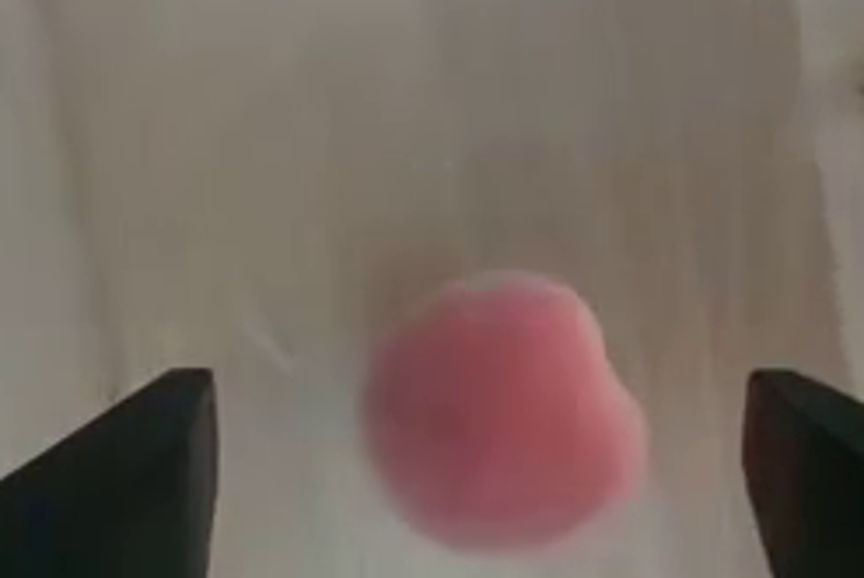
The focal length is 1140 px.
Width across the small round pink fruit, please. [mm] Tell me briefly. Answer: To fit around the small round pink fruit, the fingers should spread 31mm.
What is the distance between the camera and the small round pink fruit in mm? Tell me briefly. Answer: The range from the camera to the small round pink fruit is 133mm.
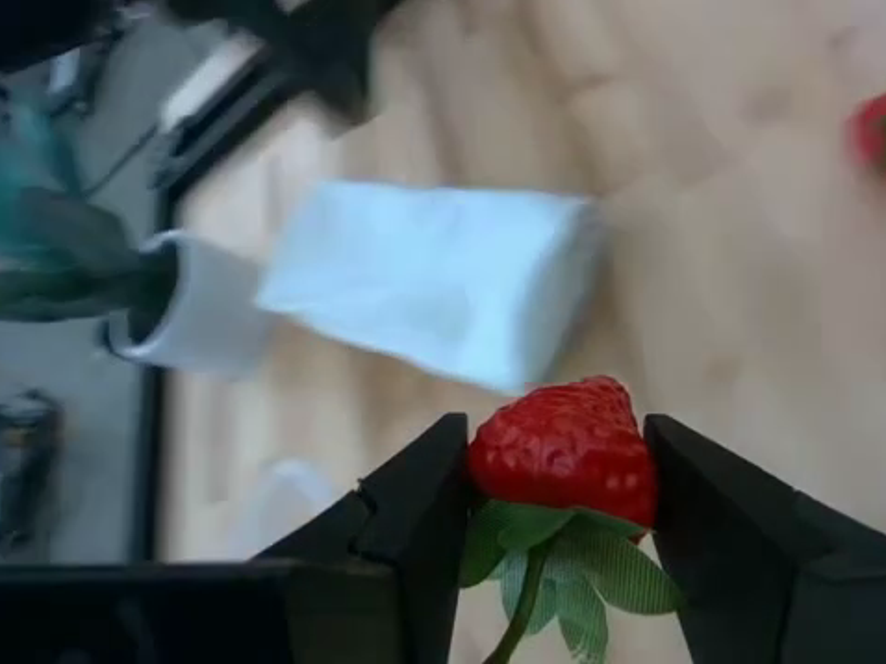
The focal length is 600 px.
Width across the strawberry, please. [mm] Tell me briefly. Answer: To fit around the strawberry, the fingers should spread 27mm.
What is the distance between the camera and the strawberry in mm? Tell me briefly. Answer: The range from the camera to the strawberry is 90mm.
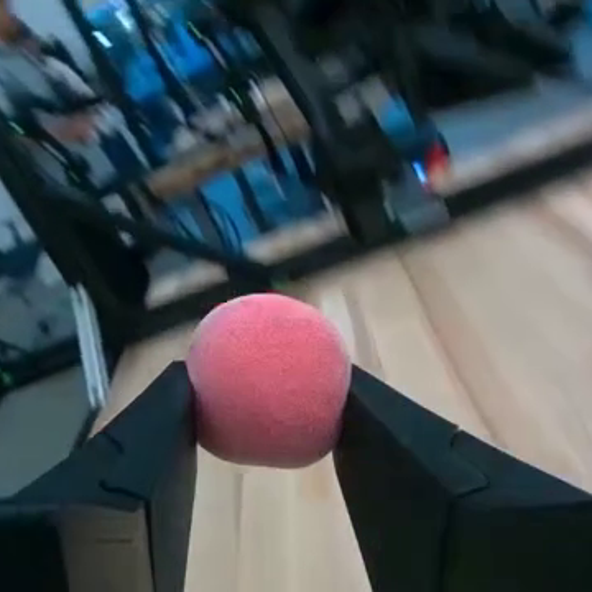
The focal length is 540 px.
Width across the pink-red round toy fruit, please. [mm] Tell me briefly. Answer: To fit around the pink-red round toy fruit, the fingers should spread 28mm.
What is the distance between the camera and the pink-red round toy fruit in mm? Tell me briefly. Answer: The range from the camera to the pink-red round toy fruit is 89mm.
